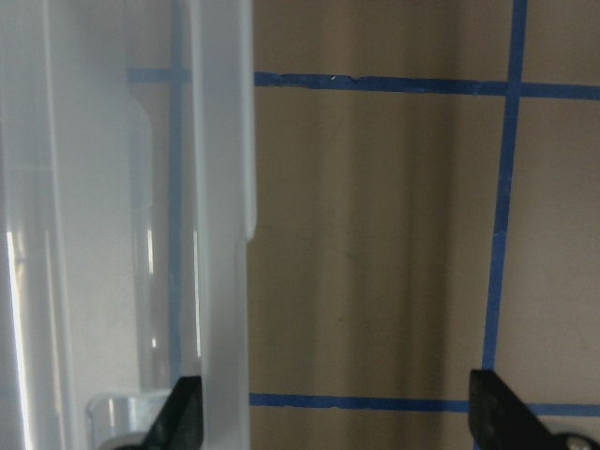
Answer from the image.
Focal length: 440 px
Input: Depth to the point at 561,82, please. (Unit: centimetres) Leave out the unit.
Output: 30.7
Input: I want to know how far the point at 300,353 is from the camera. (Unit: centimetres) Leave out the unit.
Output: 33.3
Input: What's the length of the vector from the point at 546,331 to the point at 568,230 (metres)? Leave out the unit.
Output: 0.078
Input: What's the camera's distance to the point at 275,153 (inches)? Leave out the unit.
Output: 12.3
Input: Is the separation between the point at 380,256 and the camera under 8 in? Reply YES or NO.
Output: NO
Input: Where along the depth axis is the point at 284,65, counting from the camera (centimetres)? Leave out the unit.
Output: 30.5
